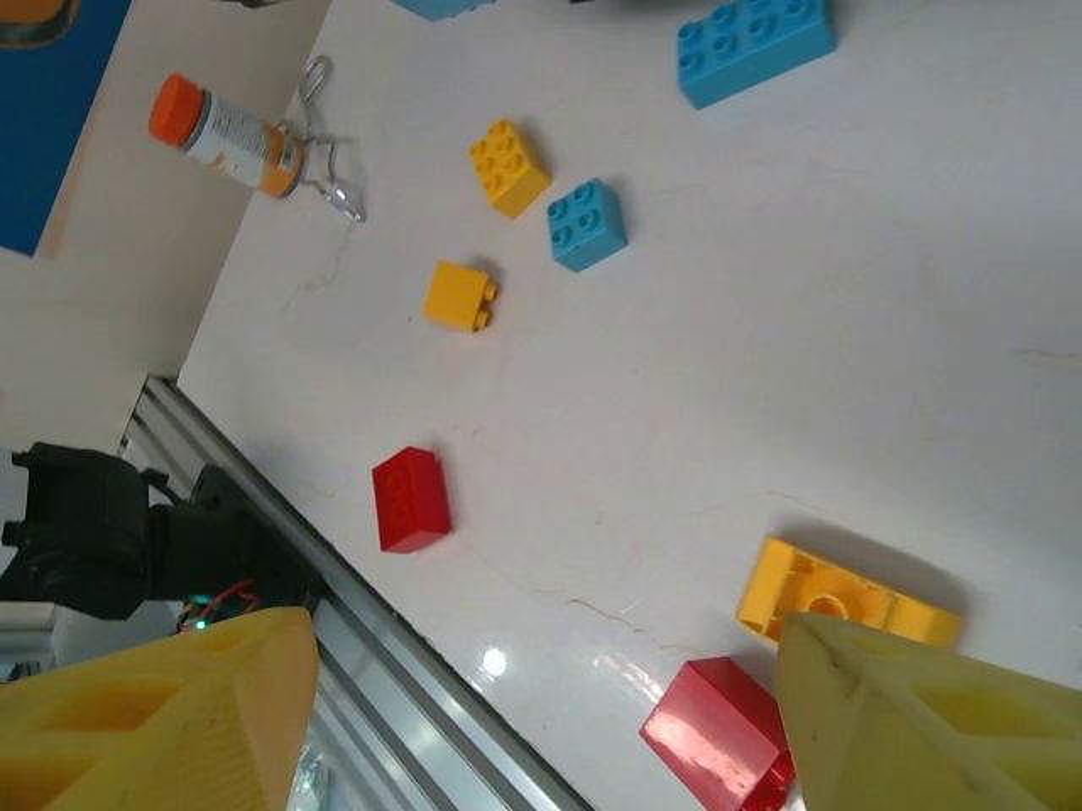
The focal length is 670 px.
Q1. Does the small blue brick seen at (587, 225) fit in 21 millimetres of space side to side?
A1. no

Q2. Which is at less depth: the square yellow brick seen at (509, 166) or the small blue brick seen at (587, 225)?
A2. the small blue brick

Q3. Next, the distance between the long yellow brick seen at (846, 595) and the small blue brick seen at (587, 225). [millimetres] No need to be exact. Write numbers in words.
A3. one hundred ninety millimetres

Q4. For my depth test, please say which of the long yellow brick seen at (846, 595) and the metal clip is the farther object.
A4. the metal clip

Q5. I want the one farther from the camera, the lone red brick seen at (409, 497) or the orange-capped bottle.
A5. the orange-capped bottle

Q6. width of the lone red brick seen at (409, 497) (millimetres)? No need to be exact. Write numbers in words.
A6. thirty-nine millimetres

